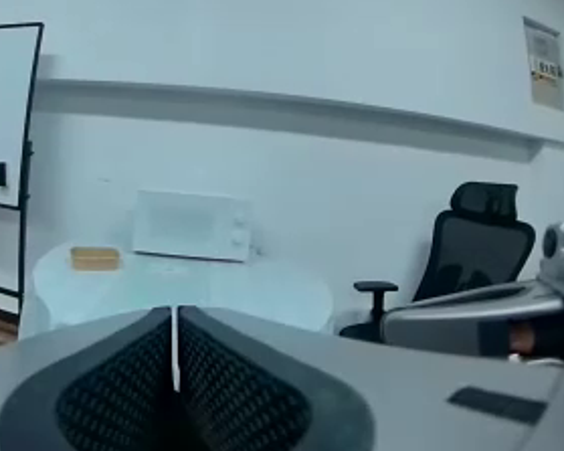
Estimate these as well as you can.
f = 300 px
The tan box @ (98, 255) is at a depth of 872mm.
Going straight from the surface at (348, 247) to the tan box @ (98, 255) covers 1223mm.
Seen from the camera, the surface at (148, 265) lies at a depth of 996mm.
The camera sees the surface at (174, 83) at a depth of 1201mm.
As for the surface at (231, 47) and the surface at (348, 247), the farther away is the surface at (348, 247).
